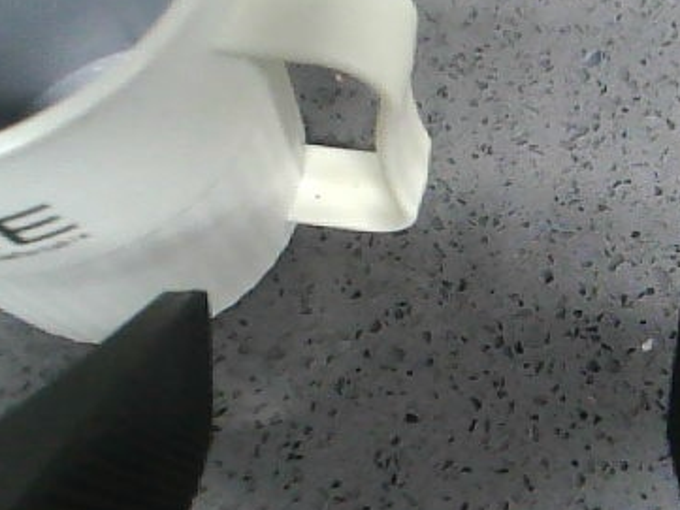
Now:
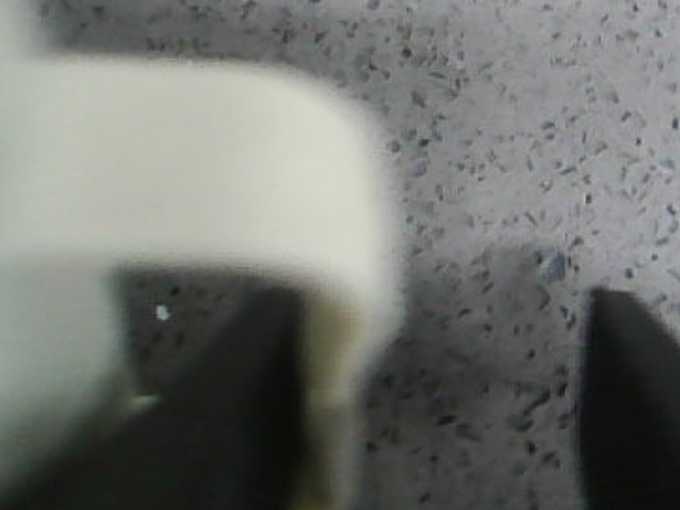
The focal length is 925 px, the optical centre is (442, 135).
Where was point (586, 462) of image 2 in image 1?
on the gripper
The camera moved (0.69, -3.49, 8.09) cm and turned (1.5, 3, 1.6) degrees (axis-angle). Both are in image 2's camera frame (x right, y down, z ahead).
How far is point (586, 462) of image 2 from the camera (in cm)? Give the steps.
In image 1: it moves with the camera, so can't triangulate
Depth by eye ≈ 11.1 cm
